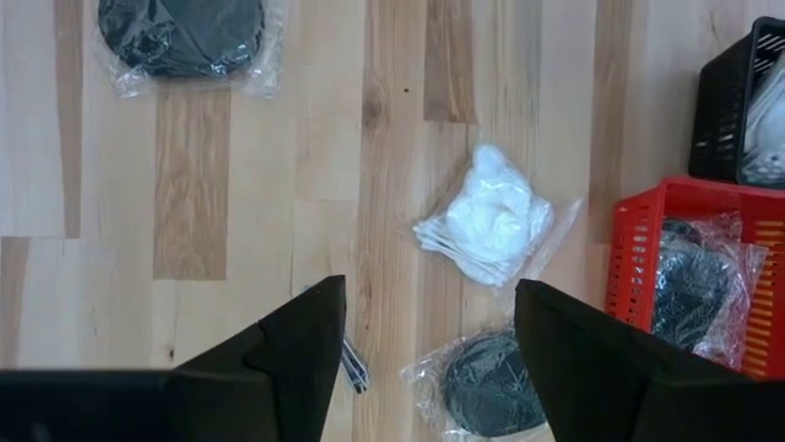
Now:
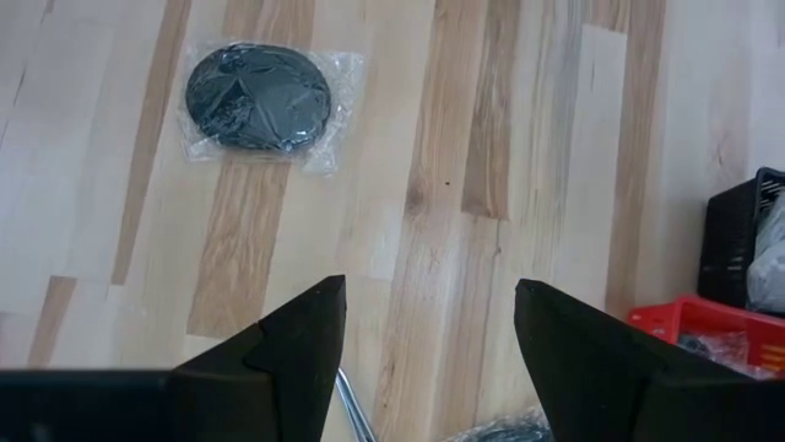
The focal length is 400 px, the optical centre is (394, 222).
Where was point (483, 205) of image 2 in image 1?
[448, 110]
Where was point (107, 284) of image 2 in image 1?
[62, 239]
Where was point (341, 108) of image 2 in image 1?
[276, 17]
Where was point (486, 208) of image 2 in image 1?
[451, 112]
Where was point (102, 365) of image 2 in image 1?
[75, 319]
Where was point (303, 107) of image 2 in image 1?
[232, 21]
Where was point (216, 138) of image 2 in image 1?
[141, 68]
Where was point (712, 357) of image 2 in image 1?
[703, 241]
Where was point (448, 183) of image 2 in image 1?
[406, 90]
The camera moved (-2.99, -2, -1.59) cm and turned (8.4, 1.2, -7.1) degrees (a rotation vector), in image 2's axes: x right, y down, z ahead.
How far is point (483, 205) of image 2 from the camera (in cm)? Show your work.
Match in image 1: (448, 110)
Lens distortion: small
Corrected for the turn = (448, 110) rotated by (-8.4, -1.2, 7.1) degrees = (448, 178)
Disparity in x = 448 − 483 = -35 px
Pixels from centre = 448 − 394 = 54 px
Depth = (focal length × move right − pixels from centre × move ahead) / disparity = (400 × (-2.99) − 54 × (-1.59)) / (-35) = (-1196 − (-85.86)) / (-35) = -1110.14 / (-35) = 31.7 cm
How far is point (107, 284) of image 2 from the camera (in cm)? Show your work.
Match in image 1: (62, 239)
Lens distortion: small
Corrected for the turn = (62, 239) rotated by (-8.4, -1.2, 7.1) degrees = (41, 256)
Disparity in x = 41 − 107 = -66 px
Pixels from centre = 41 − 394 = -353 px
Depth = (focal length × move right − pixels from centre × move ahead) / disparity = (400 × (-2.99) − (-353) × (-1.59)) / (-66) = (-1196 − 561.27) / (-66) = -1757.27 / (-66) = 26.6 cm
